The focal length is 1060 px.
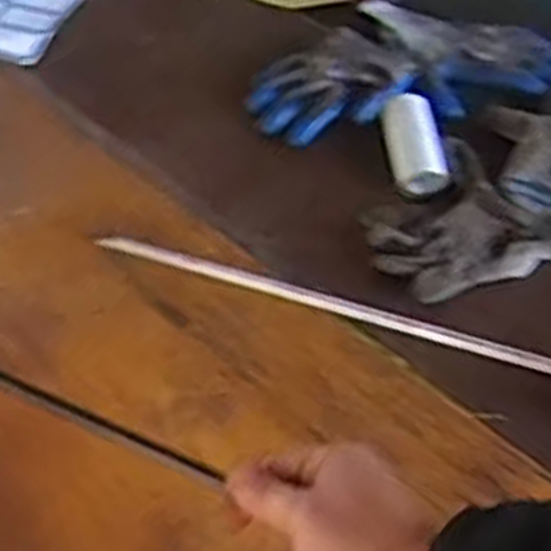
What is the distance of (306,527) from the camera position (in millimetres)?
562

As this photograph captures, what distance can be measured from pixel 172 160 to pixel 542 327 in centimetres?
37.5

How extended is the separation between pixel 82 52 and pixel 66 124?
3.80 inches

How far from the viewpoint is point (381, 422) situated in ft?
2.849

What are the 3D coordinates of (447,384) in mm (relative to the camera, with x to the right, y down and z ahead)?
(141, 89, 892)

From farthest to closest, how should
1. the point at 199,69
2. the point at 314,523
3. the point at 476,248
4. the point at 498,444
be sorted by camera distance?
the point at 199,69, the point at 476,248, the point at 498,444, the point at 314,523

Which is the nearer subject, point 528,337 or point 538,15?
point 528,337

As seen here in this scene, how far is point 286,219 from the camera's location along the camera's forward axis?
0.974 meters

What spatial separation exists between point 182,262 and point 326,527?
42.1cm

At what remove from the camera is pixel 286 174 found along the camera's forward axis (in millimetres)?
993

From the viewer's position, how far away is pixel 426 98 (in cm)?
103.2

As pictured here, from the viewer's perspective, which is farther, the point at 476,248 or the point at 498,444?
the point at 476,248

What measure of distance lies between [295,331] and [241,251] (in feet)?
0.329

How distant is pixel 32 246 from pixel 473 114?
44.1cm

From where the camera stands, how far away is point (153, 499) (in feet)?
2.685

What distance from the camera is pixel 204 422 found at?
87.1cm

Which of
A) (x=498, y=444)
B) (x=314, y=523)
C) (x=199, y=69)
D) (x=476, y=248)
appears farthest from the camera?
(x=199, y=69)

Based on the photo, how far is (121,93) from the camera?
1065 mm

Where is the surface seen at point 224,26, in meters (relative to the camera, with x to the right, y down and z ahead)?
(-0.054, -0.266, 1.124)

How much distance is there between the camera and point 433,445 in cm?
86.2

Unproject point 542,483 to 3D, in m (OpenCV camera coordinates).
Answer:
(0.208, 0.162, 0.849)

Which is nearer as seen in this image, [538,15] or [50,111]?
[50,111]

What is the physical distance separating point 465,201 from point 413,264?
8.6cm
